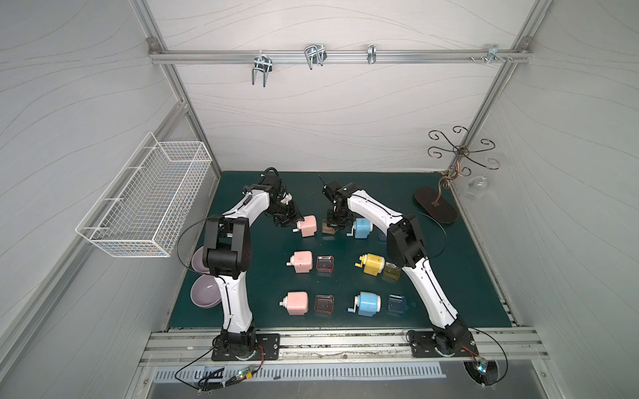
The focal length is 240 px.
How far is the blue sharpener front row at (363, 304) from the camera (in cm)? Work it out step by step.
Actual span ≈ 8.0 cm
Opposite edges: (363, 291), (363, 316)
Span in pixels = 316 − 291 = 25 px
Distance from the camera = focal length × actual span ÷ span in pixels = 240 × 8.0 ÷ 25 = 76.8 cm
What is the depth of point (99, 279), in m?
0.60
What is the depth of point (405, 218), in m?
0.65
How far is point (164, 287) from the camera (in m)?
0.84
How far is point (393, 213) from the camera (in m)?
0.66
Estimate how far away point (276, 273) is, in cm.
90.4
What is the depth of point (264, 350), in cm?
73.9
